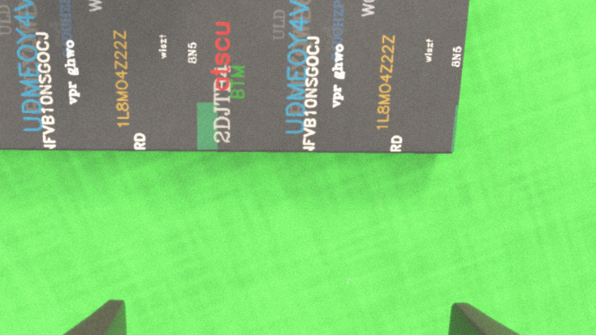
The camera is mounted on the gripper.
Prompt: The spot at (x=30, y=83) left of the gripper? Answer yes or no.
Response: Yes

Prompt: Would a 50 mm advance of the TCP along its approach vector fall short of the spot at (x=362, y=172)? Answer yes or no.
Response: Yes

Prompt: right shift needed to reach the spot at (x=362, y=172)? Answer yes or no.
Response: Yes

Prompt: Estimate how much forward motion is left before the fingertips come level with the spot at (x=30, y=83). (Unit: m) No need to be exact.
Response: 0.06 m

